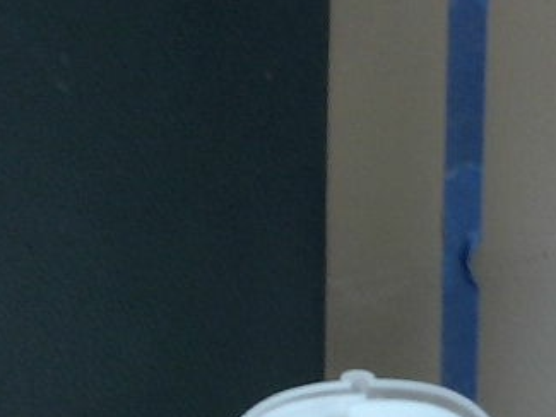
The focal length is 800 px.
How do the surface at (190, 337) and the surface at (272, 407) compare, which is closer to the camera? surface at (272, 407)
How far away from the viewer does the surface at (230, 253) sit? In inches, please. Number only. 7.9
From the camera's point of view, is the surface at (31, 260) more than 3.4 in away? Yep
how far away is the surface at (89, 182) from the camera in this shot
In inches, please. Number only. 7.7
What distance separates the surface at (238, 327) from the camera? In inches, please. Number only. 7.9
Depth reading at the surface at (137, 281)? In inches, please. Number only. 7.8
